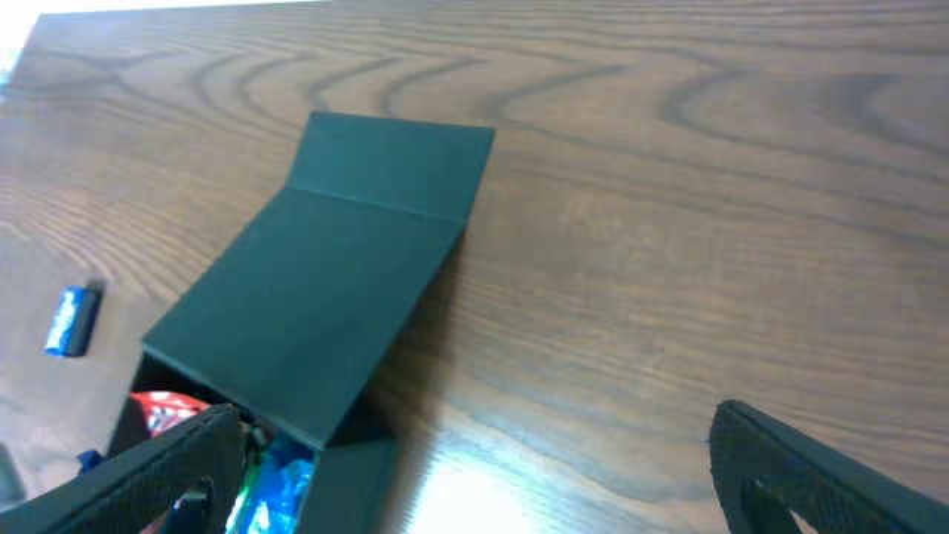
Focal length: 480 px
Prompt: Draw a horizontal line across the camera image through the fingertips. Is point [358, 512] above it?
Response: no

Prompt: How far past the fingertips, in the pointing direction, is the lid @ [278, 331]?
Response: 22.0 cm

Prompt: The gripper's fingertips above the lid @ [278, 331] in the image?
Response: no

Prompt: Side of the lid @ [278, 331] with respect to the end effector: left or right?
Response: left

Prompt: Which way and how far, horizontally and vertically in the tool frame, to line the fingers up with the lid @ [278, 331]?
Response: left by 13.9 cm, then down by 11.5 cm

